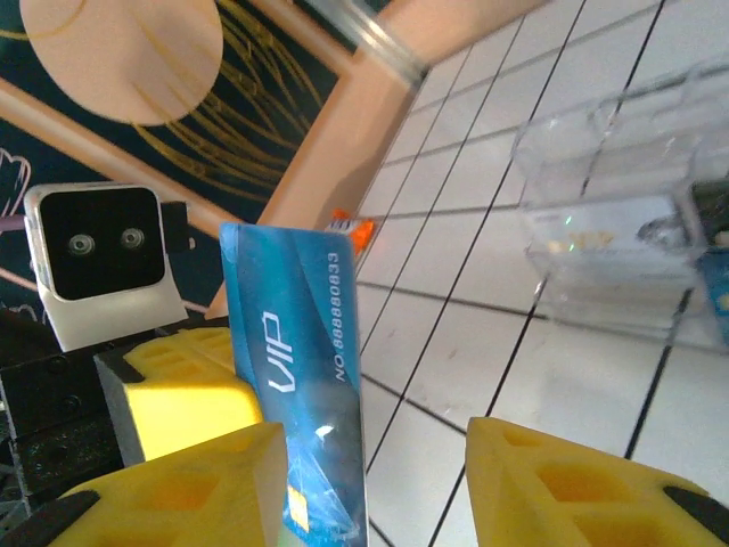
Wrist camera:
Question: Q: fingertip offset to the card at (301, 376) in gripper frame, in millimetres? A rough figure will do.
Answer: left by 17, up by 6, forward by 15

